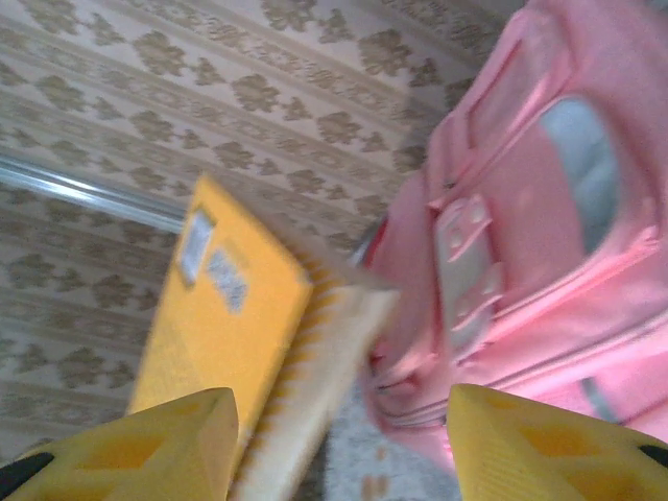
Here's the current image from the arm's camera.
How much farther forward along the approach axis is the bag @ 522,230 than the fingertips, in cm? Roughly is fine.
Roughly 15 centimeters.
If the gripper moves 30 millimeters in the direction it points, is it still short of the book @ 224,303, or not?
Yes.
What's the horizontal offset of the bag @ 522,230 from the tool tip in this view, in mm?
Right: 109 millimeters.
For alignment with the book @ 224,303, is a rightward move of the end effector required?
No.
